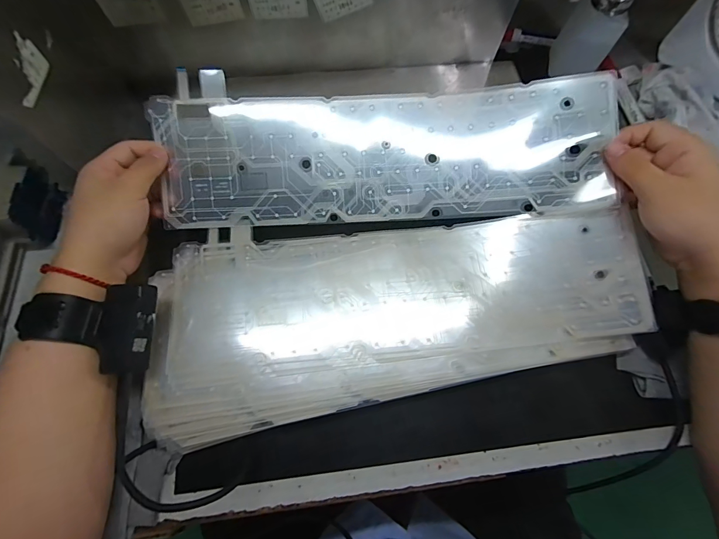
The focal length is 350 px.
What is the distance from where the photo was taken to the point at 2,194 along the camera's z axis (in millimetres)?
325

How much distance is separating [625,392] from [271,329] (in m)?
0.335

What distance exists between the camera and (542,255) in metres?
0.339

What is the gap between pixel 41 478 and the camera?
0.247m

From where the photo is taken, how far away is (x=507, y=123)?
1.106ft

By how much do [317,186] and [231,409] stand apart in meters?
0.221

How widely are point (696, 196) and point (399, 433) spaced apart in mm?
312

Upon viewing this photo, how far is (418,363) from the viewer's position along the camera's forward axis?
1.023 ft

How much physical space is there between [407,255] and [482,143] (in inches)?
5.15

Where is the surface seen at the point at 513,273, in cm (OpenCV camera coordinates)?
(14.8, 0.4, 34.0)

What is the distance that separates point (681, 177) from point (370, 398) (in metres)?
0.309

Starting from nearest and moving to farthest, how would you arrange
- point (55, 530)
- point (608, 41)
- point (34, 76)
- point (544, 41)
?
point (55, 530)
point (34, 76)
point (608, 41)
point (544, 41)

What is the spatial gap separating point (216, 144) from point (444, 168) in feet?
0.737

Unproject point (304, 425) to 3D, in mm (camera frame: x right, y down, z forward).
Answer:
(-49, 141, 317)

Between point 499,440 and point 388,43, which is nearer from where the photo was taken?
point 499,440

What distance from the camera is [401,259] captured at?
13.59 inches

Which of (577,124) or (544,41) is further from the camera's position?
(544,41)

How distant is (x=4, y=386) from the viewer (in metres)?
0.252

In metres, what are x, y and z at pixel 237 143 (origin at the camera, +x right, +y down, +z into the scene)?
(-0.120, -0.124, 0.347)

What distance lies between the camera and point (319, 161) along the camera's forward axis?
35.2 cm

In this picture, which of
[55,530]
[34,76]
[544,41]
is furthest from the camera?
[544,41]

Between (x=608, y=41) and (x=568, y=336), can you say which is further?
(x=608, y=41)

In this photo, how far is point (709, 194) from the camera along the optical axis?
0.899 ft
